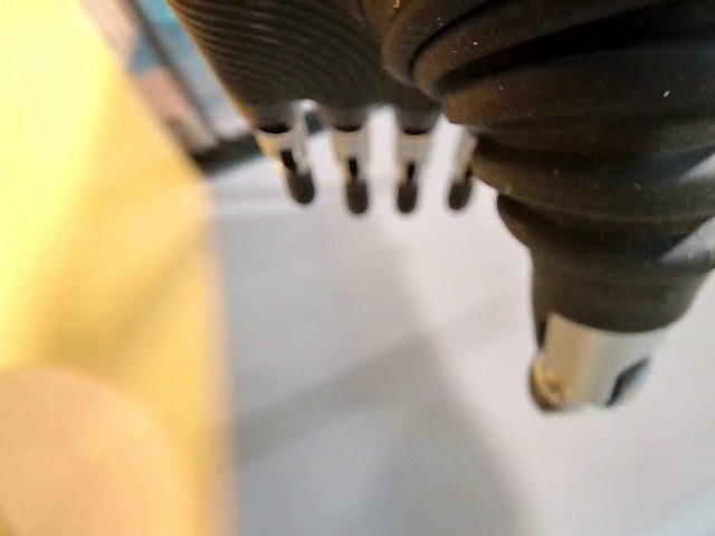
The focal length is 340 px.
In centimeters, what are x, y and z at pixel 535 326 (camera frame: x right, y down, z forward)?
(6.0, 1.7, 12.1)

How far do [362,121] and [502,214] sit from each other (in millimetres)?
55

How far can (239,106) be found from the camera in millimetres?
102

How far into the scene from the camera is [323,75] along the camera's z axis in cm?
8.9

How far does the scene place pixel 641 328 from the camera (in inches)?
3.59

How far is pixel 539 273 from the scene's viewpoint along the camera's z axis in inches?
3.66

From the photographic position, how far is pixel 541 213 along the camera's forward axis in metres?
0.08

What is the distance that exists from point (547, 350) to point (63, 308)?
0.22 m

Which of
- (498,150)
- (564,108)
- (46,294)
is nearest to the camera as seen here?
(564,108)

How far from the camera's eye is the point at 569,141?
0.06 metres

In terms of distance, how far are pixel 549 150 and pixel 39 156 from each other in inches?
10.17

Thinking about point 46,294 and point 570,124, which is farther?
point 46,294

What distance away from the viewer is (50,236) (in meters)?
0.18

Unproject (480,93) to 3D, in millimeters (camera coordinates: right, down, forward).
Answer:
(21, -35, 64)

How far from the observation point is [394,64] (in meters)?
0.07

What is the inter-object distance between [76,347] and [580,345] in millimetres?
223

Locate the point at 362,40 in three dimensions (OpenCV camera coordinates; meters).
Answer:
(-0.001, -0.055, 0.079)

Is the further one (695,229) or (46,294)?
(46,294)

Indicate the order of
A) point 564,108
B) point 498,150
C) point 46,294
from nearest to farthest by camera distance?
point 564,108 → point 498,150 → point 46,294

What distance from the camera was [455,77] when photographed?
0.219 feet

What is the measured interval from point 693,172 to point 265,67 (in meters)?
0.09

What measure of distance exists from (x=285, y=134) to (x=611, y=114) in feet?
0.30

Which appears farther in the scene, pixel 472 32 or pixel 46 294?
pixel 46 294
